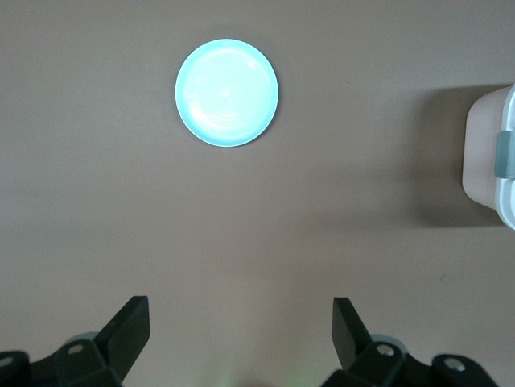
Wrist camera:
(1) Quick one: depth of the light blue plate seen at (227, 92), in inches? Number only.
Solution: 22.4
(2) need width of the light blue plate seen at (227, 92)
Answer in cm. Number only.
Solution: 18.7
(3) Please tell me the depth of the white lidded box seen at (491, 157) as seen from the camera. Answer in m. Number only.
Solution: 0.471
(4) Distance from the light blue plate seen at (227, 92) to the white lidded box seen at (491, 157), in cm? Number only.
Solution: 44.3
